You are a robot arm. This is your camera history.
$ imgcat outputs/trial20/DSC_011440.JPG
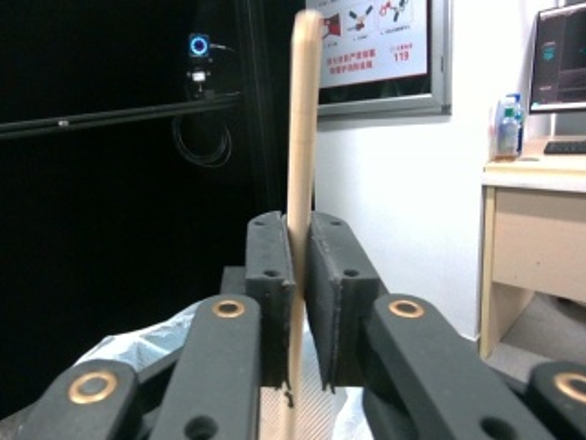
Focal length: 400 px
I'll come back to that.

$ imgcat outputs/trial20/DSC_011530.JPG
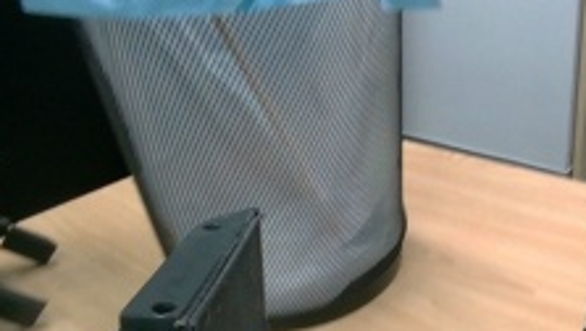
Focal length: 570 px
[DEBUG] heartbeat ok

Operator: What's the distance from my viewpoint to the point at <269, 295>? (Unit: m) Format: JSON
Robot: {"value_m": 0.40}
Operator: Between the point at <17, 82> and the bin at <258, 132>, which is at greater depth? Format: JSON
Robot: {"value": "point at <17, 82>"}
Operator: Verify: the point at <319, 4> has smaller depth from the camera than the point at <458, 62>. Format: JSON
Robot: {"value": true}
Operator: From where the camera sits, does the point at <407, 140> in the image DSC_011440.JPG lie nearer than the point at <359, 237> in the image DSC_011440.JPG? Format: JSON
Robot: {"value": true}
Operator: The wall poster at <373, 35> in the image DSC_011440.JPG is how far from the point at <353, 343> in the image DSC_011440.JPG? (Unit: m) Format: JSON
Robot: {"value_m": 1.53}
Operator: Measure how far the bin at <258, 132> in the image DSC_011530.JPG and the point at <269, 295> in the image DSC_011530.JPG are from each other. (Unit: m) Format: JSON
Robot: {"value_m": 0.12}
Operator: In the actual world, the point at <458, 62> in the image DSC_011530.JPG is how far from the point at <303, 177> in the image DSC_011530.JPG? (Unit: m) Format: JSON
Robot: {"value_m": 1.56}
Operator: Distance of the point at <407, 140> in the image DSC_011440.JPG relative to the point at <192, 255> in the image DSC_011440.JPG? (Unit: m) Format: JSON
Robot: {"value_m": 0.91}
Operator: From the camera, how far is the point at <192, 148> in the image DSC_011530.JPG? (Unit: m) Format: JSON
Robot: {"value_m": 0.36}
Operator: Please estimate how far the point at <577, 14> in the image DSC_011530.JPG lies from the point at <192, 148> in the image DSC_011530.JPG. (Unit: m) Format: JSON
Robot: {"value_m": 1.42}
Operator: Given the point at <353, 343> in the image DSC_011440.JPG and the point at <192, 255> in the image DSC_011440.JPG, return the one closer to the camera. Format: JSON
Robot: {"value": "point at <353, 343> in the image DSC_011440.JPG"}
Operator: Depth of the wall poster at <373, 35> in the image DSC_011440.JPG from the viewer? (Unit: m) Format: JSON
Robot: {"value_m": 1.43}
